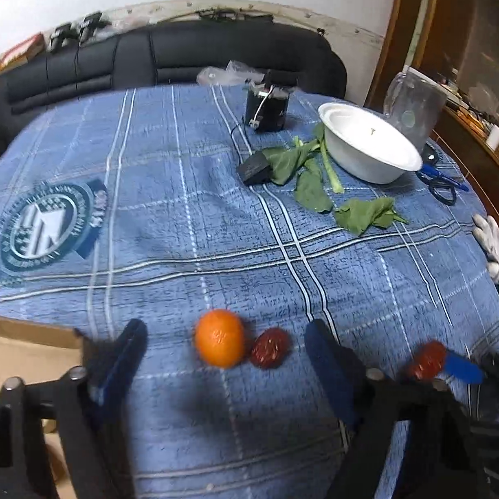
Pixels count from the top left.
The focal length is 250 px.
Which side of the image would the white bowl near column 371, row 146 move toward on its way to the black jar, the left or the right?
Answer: left
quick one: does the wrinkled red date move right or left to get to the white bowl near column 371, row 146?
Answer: right
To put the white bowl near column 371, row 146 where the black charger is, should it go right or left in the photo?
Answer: left
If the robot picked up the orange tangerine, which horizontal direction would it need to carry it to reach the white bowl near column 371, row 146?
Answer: right
